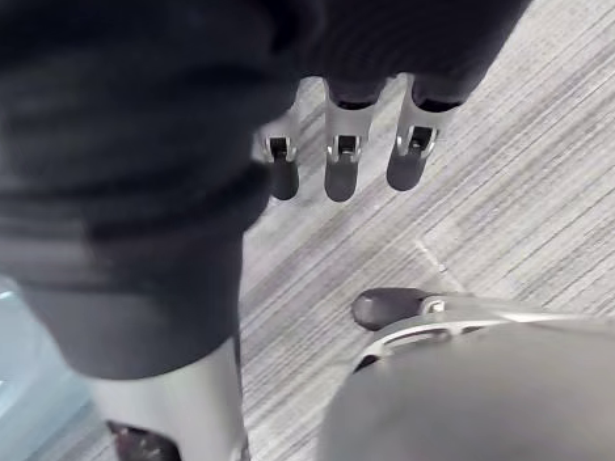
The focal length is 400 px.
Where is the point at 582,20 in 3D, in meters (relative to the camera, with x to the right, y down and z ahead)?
(0.406, -0.309, 0.586)

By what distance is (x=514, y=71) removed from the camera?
0.595 m

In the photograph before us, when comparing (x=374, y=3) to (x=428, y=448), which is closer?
(x=374, y=3)

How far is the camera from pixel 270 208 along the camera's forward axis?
63.3 cm

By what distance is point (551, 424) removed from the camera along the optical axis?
0.169 m

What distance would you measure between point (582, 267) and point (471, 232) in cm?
15.6

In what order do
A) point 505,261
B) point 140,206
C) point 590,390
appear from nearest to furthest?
point 140,206
point 590,390
point 505,261

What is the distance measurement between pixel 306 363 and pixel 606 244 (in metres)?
0.457

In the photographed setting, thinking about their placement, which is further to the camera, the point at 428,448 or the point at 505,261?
the point at 505,261

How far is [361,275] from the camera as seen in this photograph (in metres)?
0.588

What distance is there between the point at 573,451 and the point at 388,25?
18.1cm

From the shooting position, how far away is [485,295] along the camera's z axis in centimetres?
55.2

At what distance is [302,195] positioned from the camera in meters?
0.627

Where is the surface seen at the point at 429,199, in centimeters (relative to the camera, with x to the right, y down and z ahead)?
(18.2, -4.6, 58.8)

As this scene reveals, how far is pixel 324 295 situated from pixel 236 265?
538 mm

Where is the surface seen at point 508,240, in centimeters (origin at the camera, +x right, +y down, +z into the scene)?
(28.8, 1.4, 55.8)

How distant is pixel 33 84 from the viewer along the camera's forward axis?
0.041 m

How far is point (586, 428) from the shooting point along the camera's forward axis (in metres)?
0.162

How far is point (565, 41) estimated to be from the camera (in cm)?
58.6

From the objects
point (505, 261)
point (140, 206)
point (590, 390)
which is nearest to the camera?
point (140, 206)

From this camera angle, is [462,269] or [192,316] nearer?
[192,316]

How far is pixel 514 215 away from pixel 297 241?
1.053ft

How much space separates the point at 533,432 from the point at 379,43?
0.181 metres
